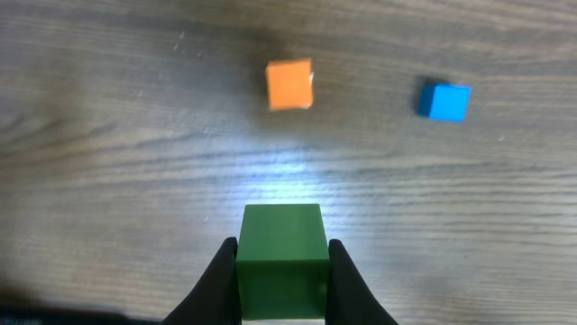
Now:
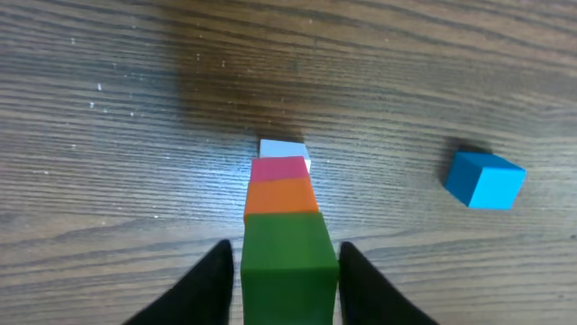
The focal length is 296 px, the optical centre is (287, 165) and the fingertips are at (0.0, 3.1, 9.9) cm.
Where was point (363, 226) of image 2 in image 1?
[356, 146]
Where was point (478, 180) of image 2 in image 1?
[433, 96]
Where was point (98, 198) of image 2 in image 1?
[169, 115]
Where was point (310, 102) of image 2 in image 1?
[313, 47]
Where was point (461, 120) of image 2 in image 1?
[421, 62]
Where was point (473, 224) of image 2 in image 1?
[443, 148]
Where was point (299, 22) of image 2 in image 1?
out of view
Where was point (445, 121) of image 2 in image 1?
[410, 63]
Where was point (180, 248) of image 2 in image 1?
[220, 159]
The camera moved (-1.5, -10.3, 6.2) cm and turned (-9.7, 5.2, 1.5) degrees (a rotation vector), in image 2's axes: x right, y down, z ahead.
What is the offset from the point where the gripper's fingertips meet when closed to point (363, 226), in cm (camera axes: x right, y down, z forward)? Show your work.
Match in image 1: (356, 146)
Lens distortion: small
Without the rotation = (356, 146) rotated by (9.7, -5.2, -1.5) degrees = (328, 94)
Disparity in y = 94 − 226 = -132 px
Pixels from centre = 94 − 165 = -71 px
Depth = (focal length × move down − pixels from centre × move ahead) / disparity = (296 × (-10.3) − (-71) × 6.2) / (-132) = (-3048.8 − (-440.2)) / (-132) = -2608.6 / (-132) = 19.8 cm
Right of the camera = (x − centre x) × depth / focal length = (363 − 287) × 19.8 / 296 = 5.1 cm
Down from the camera = (y − centre y) × depth / focal length = (226 − 165) × 19.8 / 296 = 4.1 cm
From the fingertips = (right, down, depth) − fingertips = (5.1, 4.1, 19.8) − (0.0, 3.1, 9.9) = (5.1, 1.0, 9.9) cm
Would the fingertips close on that exact spot? no
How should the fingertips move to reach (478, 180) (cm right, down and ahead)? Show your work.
Match in image 1: (433, 96)
Lens distortion: small
Without the rotation = (433, 96) rotated by (9.7, -5.2, -1.5) degrees = (405, 41)
Disparity in y = 41 − 180 = -139 px
Pixels from centre = 41 − 165 = -124 px
Depth = (focal length × move down − pixels from centre × move ahead) / disparity = (296 × (-10.3) − (-124) × 6.2) / (-139) = (-3048.8 − (-768.8)) / (-139) = -2280 / (-139) = 16.4 cm
Right of the camera = (x − centre x) × depth / focal length = (478 − 287) × 16.4 / 296 = 10.6 cm
Down from the camera = (y − centre y) × depth / focal length = (180 − 165) × 16.4 / 296 = 0.8 cm
From the fingertips = (right, down, depth) − fingertips = (10.6, 0.8, 16.4) − (0.0, 3.1, 9.9) = (10.6, -2.3, 6.5) cm
Would the fingertips close on that exact spot? no
